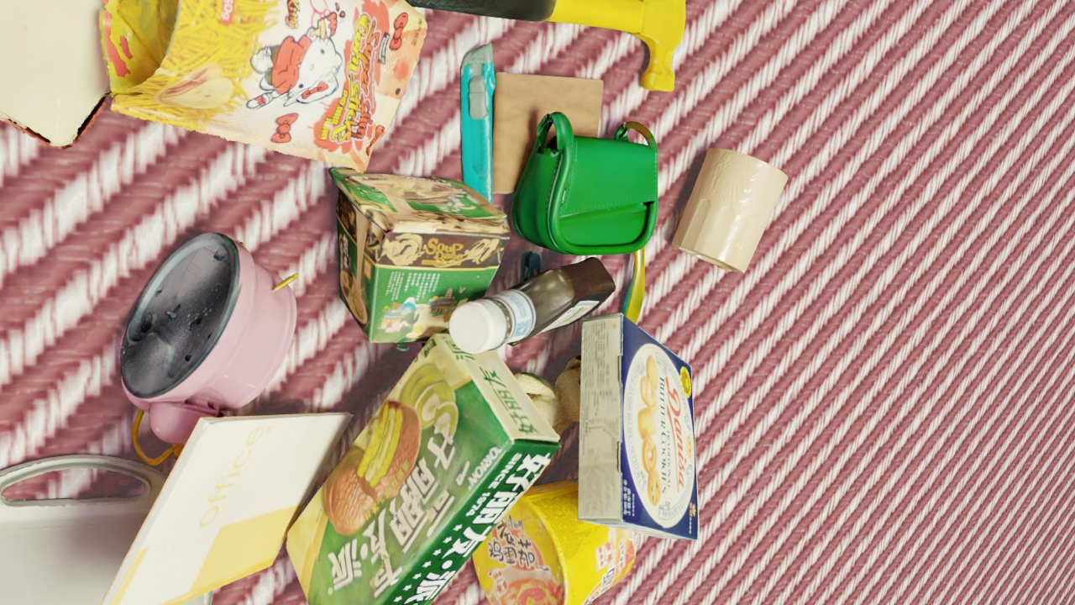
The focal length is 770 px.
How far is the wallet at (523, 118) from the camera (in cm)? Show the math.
Edge pixels: (510, 72), (510, 193)
Physical size across the view ≈ 10.6 cm
Size in pixels = 193 - 72 = 121 px
Depth = focal length × physical size / size in pixels = 770 × 10.6 / 121 = 67.5 cm
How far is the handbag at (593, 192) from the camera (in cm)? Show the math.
Edge pixels: (513, 193), (658, 193)
Physical size across the view ≈ 12.6 cm
Size in pixels = 658 - 513 = 145 px
Depth = focal length × physical size / size in pixels = 770 × 12.6 / 145 = 66.9 cm
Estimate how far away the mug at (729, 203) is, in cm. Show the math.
Edge pixels: (750, 155), (706, 261)
Physical size across the view ≈ 11.9 cm
Size in pixels = √((750 - 706)² + (261 - 155)²) = 115 px
Depth = focal length × physical size / size in pixels = 770 × 11.9 / 115 = 79.7 cm
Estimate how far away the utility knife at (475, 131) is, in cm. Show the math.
Edge pixels: (487, 43), (487, 200)
Physical size across the view ≈ 13.0 cm
Size in pixels = 200 - 43 = 157 px
Depth = focal length × physical size / size in pixels = 770 × 13.0 / 157 = 63.8 cm
